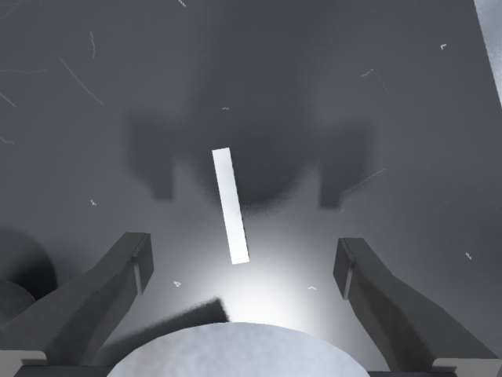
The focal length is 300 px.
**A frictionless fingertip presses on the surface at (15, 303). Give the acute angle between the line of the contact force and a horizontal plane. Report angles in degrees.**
0

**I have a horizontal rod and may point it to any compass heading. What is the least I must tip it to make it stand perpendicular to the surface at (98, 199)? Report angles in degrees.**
90

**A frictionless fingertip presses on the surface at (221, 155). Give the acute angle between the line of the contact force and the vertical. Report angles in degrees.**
0

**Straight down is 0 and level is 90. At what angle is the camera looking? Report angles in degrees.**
4

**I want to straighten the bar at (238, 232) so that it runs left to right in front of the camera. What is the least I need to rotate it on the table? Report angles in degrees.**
80

